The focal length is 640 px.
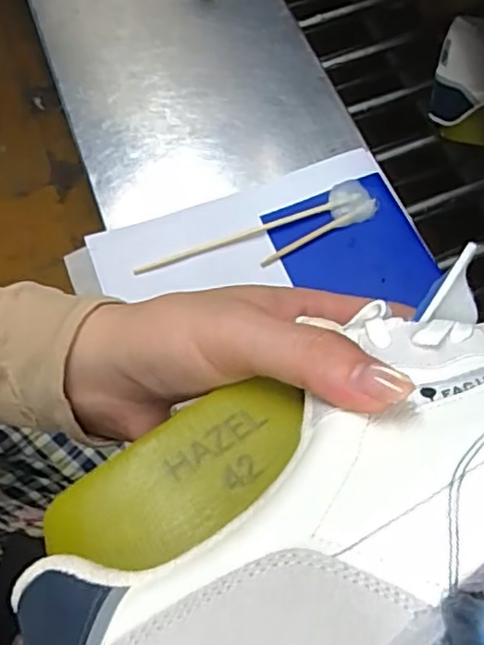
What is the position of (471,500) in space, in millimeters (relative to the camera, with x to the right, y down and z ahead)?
(60, 47, 163)

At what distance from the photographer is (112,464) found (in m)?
0.202

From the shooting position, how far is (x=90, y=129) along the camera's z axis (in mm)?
575

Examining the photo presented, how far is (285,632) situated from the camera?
148 millimetres

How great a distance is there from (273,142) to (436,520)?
1.466ft

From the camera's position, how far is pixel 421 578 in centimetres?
15.4

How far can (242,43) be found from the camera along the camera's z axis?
604mm

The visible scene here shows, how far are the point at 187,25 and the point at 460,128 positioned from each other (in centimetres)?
28.6

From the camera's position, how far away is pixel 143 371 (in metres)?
0.223

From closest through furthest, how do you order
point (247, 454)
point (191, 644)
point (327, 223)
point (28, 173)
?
point (191, 644)
point (247, 454)
point (327, 223)
point (28, 173)

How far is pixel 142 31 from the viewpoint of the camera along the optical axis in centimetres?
62.1

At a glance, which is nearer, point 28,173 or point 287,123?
point 287,123

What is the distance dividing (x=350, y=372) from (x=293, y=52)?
49.0 cm

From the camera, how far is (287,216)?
516mm

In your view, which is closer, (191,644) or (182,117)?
(191,644)

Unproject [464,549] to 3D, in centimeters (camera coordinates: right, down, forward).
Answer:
(5.6, 5.7, 15.7)

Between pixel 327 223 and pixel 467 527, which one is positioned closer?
pixel 467 527

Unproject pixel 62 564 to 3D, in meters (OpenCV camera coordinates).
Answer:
(-0.047, 0.064, 0.178)

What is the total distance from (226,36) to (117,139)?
15.6 cm

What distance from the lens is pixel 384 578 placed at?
6.04 inches

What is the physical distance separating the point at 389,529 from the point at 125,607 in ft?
0.221

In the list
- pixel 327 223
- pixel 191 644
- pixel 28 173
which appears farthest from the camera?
pixel 28 173
